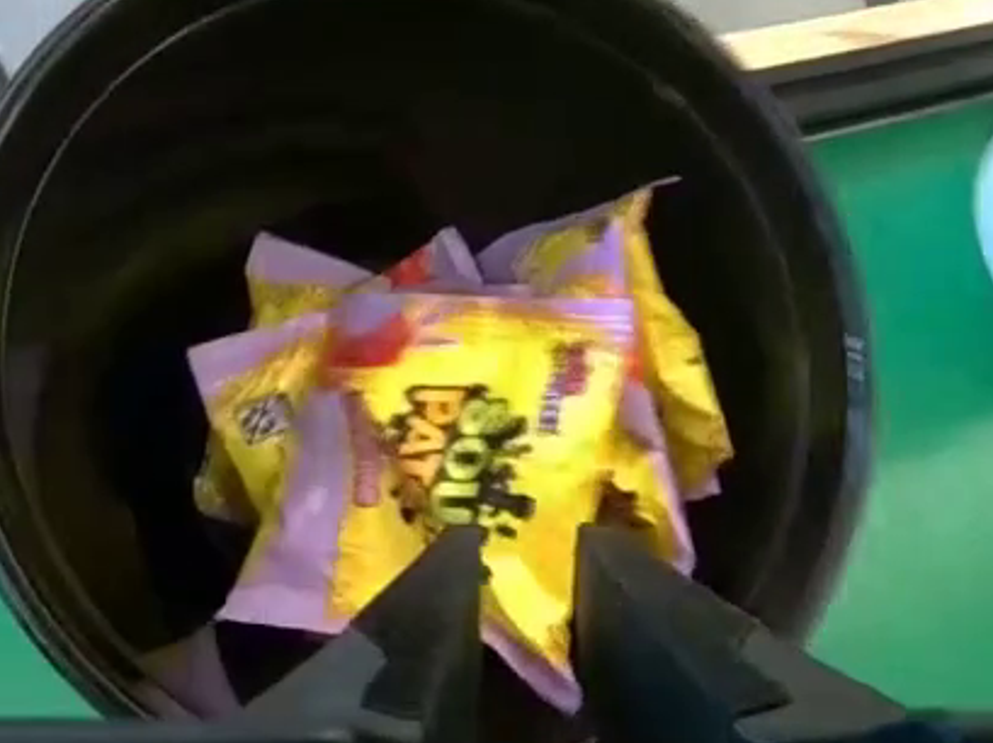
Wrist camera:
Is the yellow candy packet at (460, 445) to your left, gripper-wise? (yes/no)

yes

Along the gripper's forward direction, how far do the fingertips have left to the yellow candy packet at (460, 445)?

3.7 centimeters

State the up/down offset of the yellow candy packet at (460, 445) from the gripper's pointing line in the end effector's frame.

0.3 centimeters up

